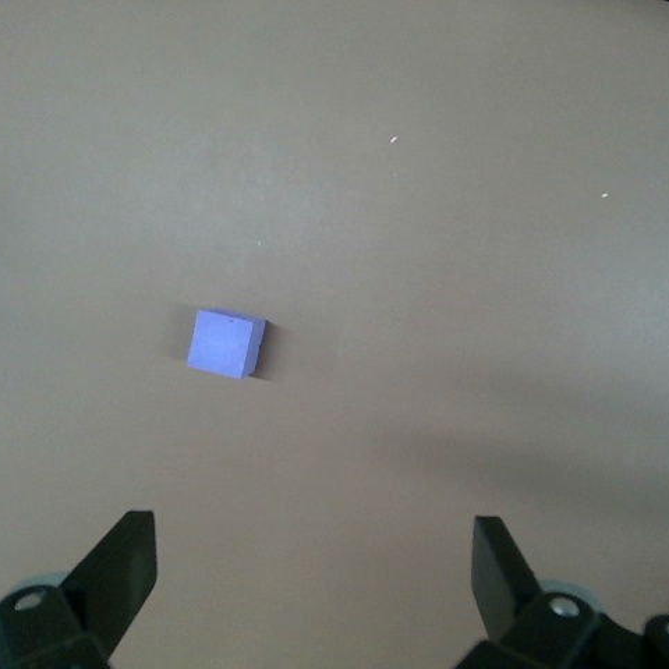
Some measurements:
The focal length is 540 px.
(1) Is the purple cube at 227,337 broader than 3 cm? True or false?
Solution: true
(2) Picture the camera frozen in place: which way must the purple cube at 227,337 move to reach the horizontal centre of the image?
Solution: right
